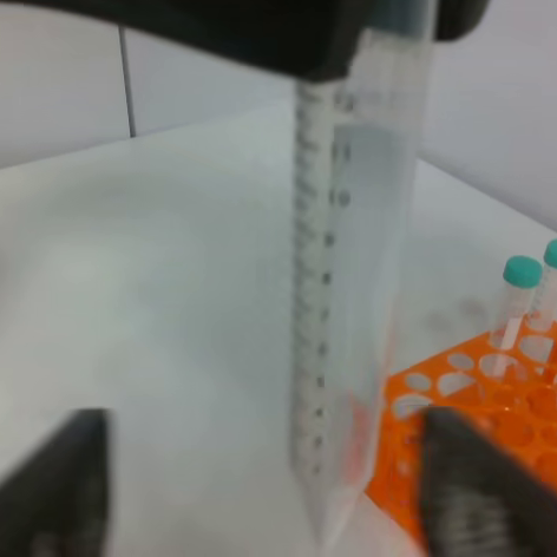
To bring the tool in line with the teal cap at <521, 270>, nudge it right.
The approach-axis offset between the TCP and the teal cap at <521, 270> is 30.4 cm.
